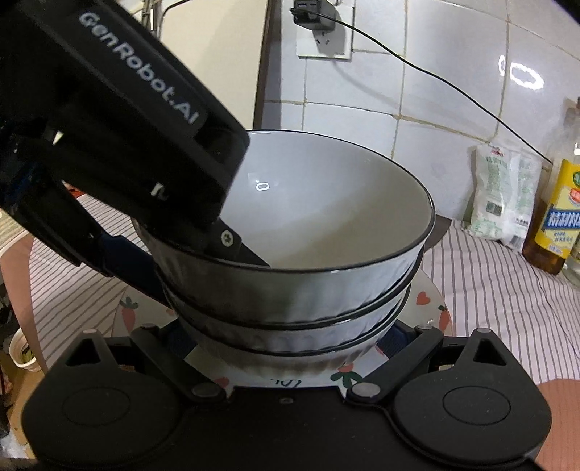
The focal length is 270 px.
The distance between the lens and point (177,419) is 44 mm.
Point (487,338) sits 70 mm from the camera.
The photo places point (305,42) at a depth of 320 mm.
